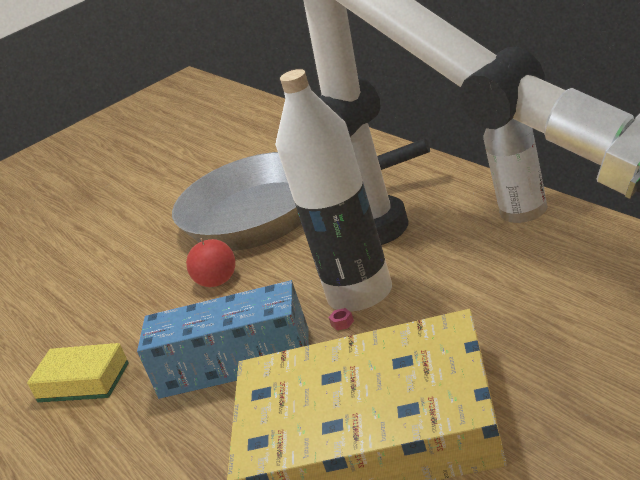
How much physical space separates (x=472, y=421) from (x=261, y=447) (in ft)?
0.71

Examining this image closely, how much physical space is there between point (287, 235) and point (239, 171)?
0.21 m

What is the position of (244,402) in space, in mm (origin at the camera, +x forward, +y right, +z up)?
(1156, -82, -177)

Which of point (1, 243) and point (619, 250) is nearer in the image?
point (619, 250)

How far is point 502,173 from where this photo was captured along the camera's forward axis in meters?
1.38

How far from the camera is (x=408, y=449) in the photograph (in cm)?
103.5

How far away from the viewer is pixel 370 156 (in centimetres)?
142.0

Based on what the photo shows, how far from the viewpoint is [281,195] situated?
166.5 cm

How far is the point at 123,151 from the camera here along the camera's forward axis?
200.5 cm

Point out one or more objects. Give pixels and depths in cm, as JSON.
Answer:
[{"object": "nut", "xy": [341, 319], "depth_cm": 131.5}]

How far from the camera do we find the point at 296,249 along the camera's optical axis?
1.52 meters

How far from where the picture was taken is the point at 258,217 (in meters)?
1.62

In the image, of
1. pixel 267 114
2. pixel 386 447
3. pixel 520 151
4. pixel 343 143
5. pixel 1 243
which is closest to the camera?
pixel 386 447

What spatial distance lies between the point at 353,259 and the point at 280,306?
0.11m

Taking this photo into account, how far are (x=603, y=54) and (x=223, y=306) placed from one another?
2.42 m

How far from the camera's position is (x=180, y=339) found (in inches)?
49.59

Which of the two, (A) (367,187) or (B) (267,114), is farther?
(B) (267,114)

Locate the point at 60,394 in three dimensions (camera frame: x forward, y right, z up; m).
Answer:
(1.348, -0.330, -0.196)
